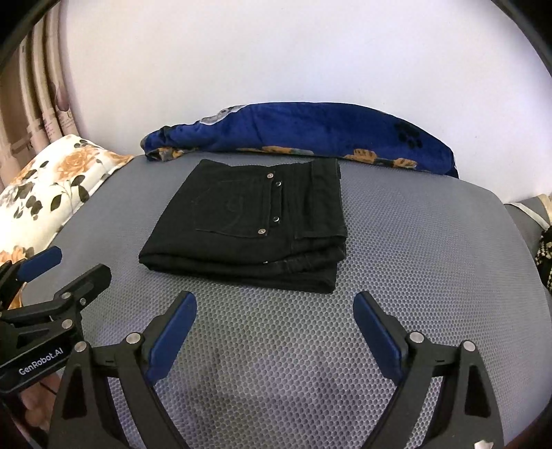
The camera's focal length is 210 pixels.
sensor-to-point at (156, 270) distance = 10.4 inches.
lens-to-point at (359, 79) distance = 14.2 inches.
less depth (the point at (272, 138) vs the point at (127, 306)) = The point at (127, 306).
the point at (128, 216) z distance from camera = 13.7 inches.
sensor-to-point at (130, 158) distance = 21.0 inches.
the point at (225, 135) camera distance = 16.7 inches.
